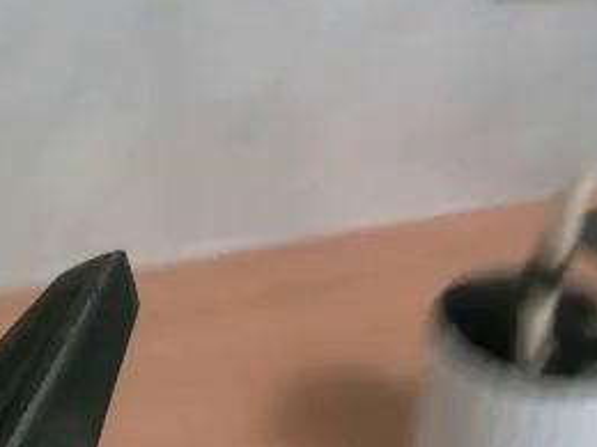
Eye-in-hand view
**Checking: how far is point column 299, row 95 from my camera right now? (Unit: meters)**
0.955

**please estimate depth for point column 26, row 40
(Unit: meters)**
0.809

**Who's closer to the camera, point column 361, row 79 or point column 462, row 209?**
point column 361, row 79

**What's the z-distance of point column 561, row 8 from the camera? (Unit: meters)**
1.056

